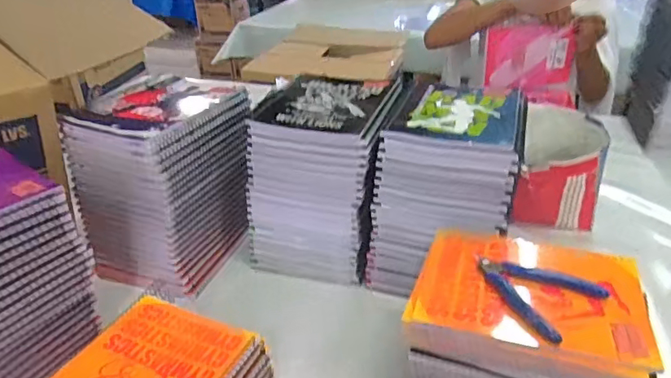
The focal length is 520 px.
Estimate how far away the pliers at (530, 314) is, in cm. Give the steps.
Edge pixels: (477, 261), (609, 296)
Real size across the line of sight ≈ 13.0 cm
Size in the image = sqrt((609 - 477)^2 + (296 - 261)^2) = 137 px
Distance = focal length * real size / size in the image = 520 * 13.0 / 137 = 49.3 cm
